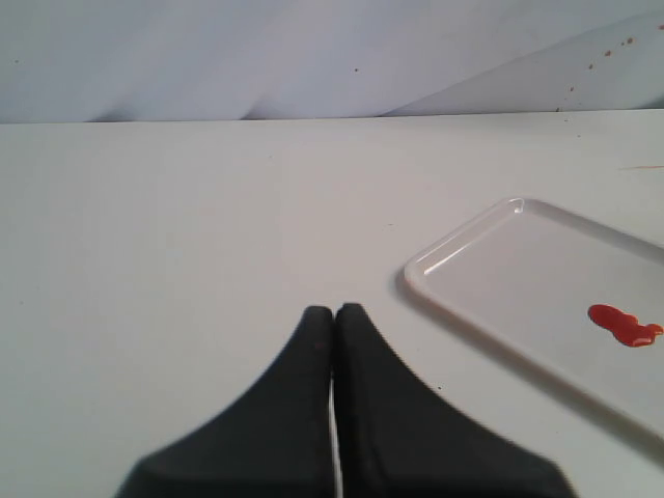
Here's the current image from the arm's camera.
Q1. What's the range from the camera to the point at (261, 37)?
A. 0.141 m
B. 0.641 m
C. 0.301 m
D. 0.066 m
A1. B

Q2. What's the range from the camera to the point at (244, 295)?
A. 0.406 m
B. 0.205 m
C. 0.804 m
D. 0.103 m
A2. A

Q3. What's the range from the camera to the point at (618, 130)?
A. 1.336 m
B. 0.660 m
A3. B

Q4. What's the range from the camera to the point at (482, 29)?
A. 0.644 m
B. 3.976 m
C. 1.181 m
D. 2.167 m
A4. A

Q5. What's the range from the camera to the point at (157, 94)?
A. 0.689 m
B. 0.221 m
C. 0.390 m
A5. A

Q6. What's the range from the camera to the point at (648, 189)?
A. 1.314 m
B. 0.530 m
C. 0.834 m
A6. B

